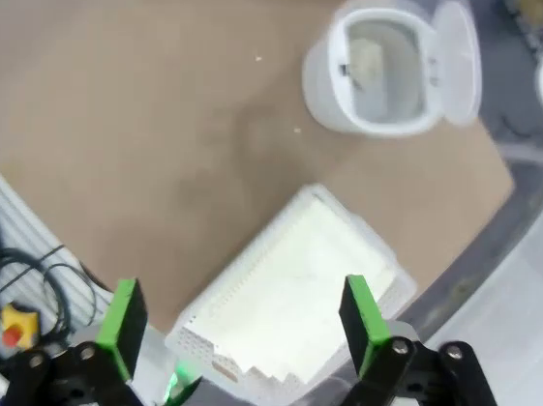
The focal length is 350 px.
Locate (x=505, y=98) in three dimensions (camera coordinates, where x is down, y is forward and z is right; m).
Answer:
(-0.523, 1.427, 1.164)

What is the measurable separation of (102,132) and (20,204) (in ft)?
1.014

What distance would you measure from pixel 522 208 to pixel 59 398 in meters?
2.051

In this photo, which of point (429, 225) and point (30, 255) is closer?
point (429, 225)

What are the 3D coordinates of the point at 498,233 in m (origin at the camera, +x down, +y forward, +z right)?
(0.159, 1.573, 1.189)

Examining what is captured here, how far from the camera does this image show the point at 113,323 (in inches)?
4.00

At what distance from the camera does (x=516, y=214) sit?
156.5cm

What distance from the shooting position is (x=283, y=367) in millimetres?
509

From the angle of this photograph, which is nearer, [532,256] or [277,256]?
[277,256]

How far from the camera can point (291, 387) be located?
48.7 centimetres

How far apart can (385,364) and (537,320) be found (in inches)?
65.92

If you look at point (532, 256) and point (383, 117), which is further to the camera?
point (532, 256)

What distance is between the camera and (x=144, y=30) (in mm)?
408

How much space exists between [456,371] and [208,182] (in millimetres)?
411

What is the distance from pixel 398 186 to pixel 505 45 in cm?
153.3

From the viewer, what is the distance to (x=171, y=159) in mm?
451

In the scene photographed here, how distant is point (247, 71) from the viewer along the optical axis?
437 mm

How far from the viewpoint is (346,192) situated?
49.0 cm

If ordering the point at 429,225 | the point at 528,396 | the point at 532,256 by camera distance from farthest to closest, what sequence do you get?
the point at 532,256, the point at 528,396, the point at 429,225

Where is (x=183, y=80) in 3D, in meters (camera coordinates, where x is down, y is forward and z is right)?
(-0.159, 0.430, -0.114)

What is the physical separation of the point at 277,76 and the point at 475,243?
1.563 m

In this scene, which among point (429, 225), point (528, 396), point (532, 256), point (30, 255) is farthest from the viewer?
point (532, 256)

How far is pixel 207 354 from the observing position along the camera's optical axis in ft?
1.513
